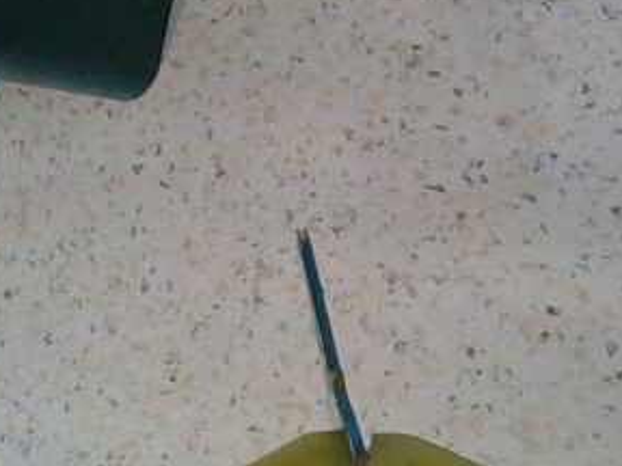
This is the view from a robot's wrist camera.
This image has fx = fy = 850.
**Question:** Range to the spot at (597, 372) (cm)?
**Answer:** 17.5 cm

**Question:** Say the depth of the spot at (184, 247). (Unit: cm)
**Answer:** 24.0 cm

**Question:** I need the actual distance from the spot at (560, 398) to the spot at (599, 367), not the on-screen one. (Unit: cm)
**Answer:** 1.1 cm

**Question:** Report the depth value at the spot at (61, 223). (Unit: cm)
**Answer:** 27.0 cm

**Question:** If I'm looking through this camera, how far away is the spot at (599, 367) (cm)?
**Answer:** 17.4 cm

**Question:** Tell me how far into the scene the spot at (560, 398) sits, measured from the camera. (Unit: cm)
**Answer:** 17.9 cm

**Question:** How far apart are the spot at (597, 372) and the spot at (474, 190) in real space, point to point (cm)?
**Answer:** 4.7 cm

**Question:** How far off is the spot at (474, 190) from whoever took this picture (cm)?
**Answer:** 18.9 cm

